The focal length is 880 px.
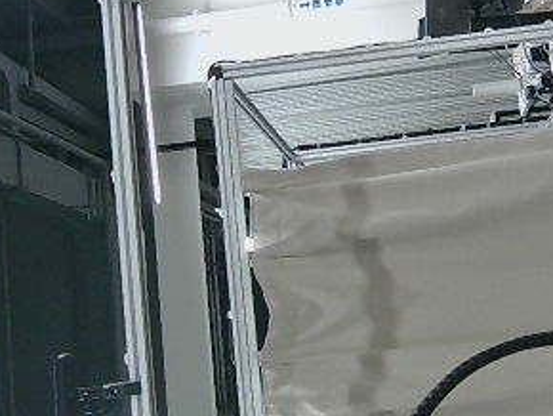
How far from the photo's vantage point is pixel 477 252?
6.173 ft

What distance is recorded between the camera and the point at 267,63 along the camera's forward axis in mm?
2115

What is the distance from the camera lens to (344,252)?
6.357 feet

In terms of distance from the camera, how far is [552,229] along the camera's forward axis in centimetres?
185.3

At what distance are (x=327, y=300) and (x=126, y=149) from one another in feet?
2.36

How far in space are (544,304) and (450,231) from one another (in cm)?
24.9

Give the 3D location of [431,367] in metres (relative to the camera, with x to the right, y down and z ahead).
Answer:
(0.335, 0.343, 1.884)

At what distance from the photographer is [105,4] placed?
1.42 meters

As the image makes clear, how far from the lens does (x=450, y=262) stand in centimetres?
189.2

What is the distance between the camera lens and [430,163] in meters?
1.91

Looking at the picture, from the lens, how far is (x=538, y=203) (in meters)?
1.86

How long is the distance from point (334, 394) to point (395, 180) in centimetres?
48.4

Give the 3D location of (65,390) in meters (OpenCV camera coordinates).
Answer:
(-0.313, 0.271, 1.334)

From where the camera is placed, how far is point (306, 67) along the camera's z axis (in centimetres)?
212.3

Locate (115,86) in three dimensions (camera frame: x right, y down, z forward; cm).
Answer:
(-25.2, -19.1, 139.9)

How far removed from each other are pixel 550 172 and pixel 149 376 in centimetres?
97.5
